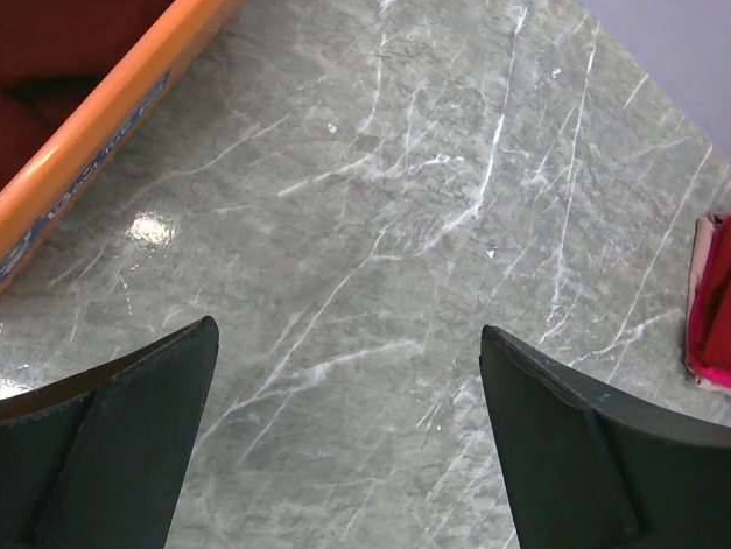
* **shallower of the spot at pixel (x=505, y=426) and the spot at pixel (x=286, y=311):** spot at pixel (x=505, y=426)
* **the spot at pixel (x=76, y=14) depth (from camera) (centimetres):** 21
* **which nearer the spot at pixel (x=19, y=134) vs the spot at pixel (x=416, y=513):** spot at pixel (x=19, y=134)
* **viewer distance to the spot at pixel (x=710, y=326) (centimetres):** 53
